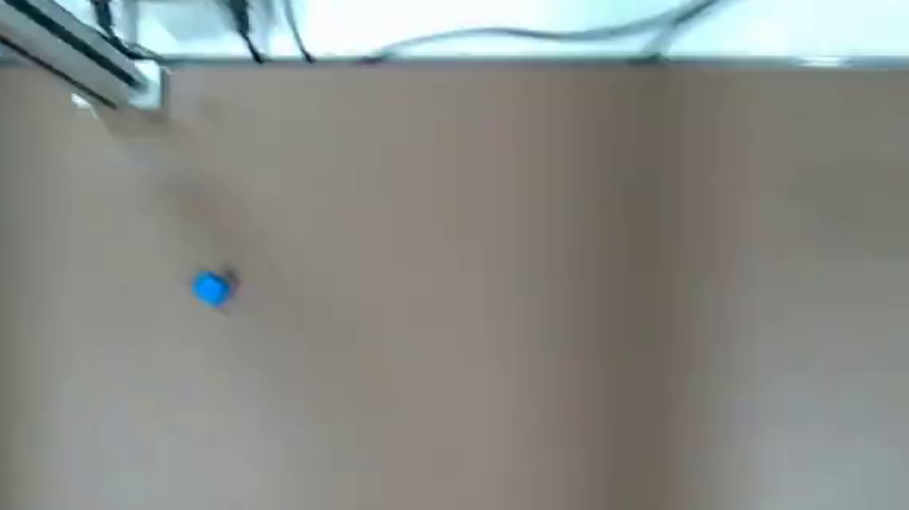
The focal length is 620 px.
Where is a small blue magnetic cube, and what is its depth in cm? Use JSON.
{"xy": [212, 285], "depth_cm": 51.9}
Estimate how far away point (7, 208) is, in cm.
55.4
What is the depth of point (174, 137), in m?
0.549
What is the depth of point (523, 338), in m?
0.543
